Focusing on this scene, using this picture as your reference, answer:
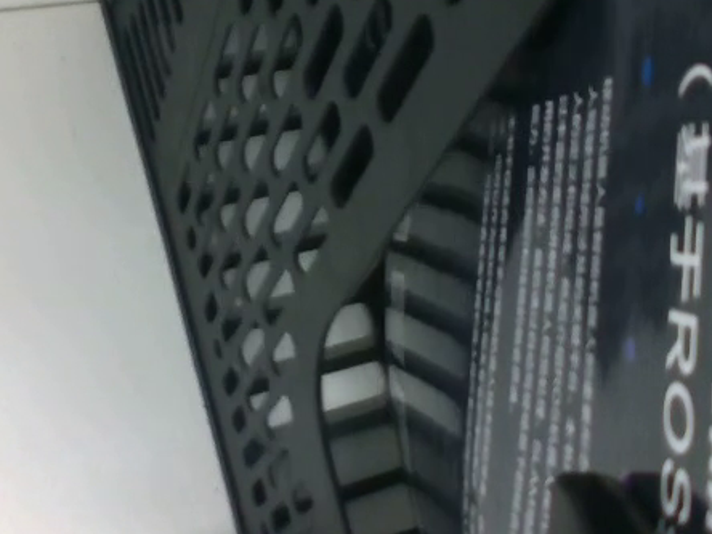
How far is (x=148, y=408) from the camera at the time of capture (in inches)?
14.76

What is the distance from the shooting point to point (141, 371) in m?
0.377

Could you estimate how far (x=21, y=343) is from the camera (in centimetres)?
36.0

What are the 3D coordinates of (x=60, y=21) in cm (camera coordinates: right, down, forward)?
(-12.0, -10.0, 39.2)

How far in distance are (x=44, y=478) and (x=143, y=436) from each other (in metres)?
0.040

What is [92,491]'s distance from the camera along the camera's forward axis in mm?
360

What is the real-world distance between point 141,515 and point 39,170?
0.140 meters

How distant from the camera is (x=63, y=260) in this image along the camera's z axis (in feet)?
1.224

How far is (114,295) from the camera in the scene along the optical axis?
379 mm

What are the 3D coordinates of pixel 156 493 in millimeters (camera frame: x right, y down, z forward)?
(-77, 88, 370)

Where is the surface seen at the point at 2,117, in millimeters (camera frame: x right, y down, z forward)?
(-138, -58, 374)

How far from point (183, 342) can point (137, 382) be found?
25 mm

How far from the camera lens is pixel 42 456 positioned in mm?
355

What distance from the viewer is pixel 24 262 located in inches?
14.42

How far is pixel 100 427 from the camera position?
1.200 ft

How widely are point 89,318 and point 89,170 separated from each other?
6.0 centimetres
